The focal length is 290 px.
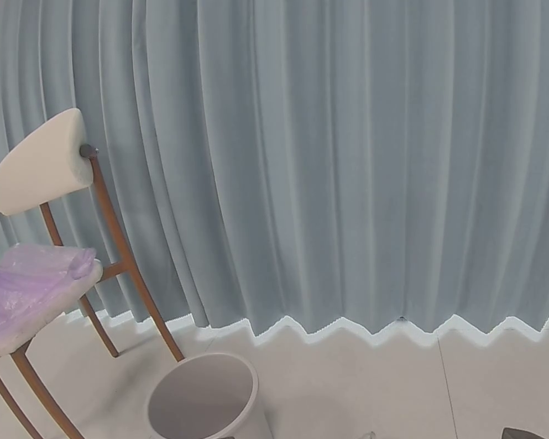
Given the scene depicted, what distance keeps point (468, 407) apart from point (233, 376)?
57.9cm

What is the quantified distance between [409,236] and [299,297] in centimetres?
39.0

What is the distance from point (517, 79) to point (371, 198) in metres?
0.469

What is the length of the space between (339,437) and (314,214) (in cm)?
58.8

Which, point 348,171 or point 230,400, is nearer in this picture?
point 230,400

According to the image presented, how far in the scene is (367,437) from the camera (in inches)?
16.81

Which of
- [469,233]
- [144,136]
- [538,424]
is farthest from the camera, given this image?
[144,136]

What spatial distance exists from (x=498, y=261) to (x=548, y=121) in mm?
398

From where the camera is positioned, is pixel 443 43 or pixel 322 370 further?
pixel 322 370

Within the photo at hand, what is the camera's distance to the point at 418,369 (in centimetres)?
64.2

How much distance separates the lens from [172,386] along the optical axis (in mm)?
545

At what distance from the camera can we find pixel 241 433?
0.412m

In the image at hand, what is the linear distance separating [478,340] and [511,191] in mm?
477

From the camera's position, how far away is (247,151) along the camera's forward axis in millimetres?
858

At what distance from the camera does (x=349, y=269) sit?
0.843 meters

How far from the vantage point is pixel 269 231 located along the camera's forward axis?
36.59 inches

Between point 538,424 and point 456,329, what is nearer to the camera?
point 538,424

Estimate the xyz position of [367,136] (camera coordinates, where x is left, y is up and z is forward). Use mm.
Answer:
(-209, 204, 668)

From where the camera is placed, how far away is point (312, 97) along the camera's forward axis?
75.0cm

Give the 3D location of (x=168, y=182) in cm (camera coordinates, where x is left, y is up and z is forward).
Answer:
(31.2, 11.6, 88.5)

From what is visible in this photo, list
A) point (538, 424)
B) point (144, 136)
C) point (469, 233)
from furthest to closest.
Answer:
point (144, 136)
point (469, 233)
point (538, 424)

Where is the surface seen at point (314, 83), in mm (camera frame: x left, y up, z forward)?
(-85, 358, 747)

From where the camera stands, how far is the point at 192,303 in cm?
100.5
